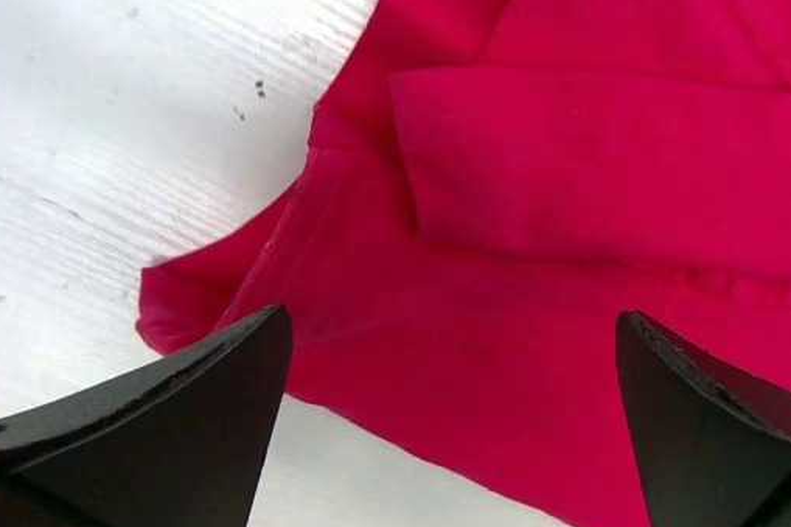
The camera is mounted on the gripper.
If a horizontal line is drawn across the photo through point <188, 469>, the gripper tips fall above it.
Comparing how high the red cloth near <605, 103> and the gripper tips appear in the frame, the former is higher.
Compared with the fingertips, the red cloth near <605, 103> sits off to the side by 4.9 cm right.
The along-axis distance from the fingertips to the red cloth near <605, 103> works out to 9.4 cm.
